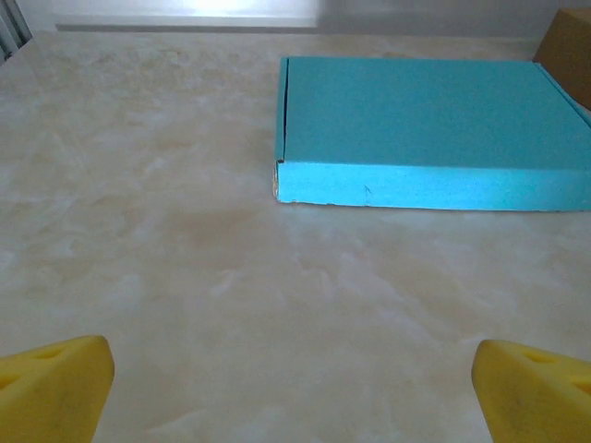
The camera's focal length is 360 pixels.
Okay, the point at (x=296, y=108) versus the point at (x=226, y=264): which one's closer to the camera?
Pretty sure it's the point at (x=226, y=264).
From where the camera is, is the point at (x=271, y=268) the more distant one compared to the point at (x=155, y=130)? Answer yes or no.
No.
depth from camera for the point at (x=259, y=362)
155 millimeters from the camera.
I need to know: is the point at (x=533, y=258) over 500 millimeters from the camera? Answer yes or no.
No.
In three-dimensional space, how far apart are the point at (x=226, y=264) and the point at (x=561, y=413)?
I'd say 149 millimeters.
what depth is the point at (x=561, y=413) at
I'd say 65 millimeters.
